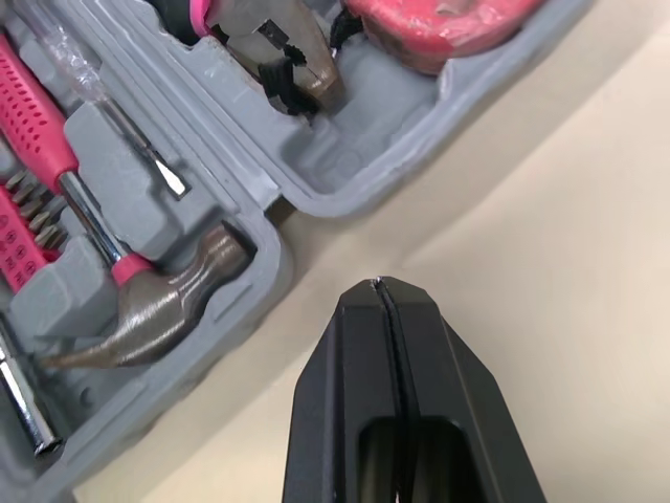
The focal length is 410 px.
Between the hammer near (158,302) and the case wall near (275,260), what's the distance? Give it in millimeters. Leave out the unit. 40
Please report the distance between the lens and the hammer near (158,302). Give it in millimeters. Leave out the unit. 125
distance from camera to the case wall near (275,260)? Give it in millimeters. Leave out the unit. 116
